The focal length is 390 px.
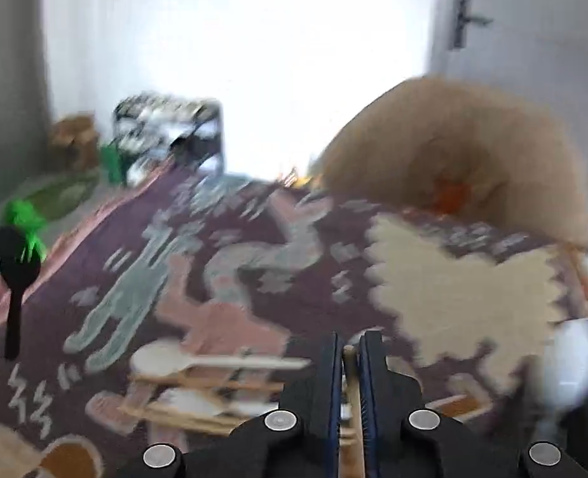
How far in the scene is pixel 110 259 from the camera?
1.490ft

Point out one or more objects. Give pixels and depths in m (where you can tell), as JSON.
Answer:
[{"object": "white fork", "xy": [198, 402], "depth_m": 0.289}, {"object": "patterned cloth", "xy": [468, 290], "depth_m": 0.404}, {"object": "wooden chopstick", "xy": [358, 433]}, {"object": "white spoon", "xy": [189, 360], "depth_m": 0.321}]

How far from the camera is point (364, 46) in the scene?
5.042 feet

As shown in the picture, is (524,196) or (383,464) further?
(524,196)

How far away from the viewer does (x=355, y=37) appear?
1.530m

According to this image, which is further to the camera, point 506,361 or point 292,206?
point 292,206

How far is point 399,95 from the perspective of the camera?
0.728m

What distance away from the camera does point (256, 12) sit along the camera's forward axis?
5.337 ft

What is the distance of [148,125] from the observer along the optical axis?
2010 mm

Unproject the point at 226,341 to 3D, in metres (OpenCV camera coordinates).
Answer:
(-0.064, 0.094, 0.353)

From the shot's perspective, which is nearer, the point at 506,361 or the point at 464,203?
the point at 506,361

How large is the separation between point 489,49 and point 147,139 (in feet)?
5.882

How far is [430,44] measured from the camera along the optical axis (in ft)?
4.644

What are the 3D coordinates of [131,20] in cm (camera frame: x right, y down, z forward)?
(-97.7, -124.7, 187.4)

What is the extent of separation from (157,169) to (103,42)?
6.575 feet

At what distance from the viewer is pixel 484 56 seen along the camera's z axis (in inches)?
53.16

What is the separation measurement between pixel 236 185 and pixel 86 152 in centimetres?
225.6

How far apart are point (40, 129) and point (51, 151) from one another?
0.185 meters
